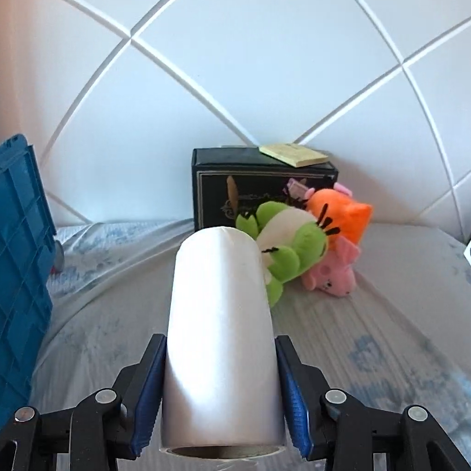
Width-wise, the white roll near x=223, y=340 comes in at 4.2 cm.
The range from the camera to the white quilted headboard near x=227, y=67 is 47.1 cm.
